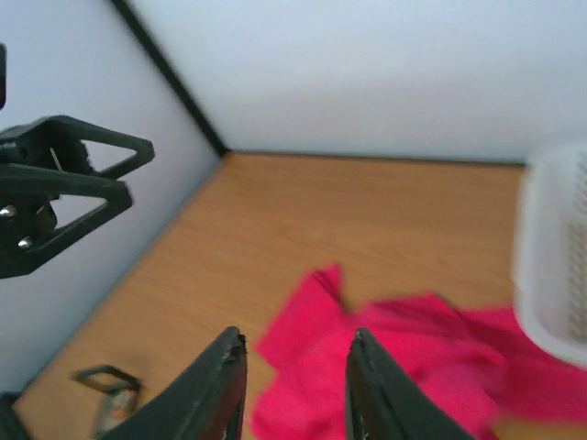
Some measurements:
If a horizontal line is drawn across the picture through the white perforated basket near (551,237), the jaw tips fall below it.
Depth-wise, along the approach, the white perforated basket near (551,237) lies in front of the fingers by 27 cm.
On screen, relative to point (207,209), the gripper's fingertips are lower.
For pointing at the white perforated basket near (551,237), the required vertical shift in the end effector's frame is down.
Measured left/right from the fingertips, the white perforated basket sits 28 cm right.
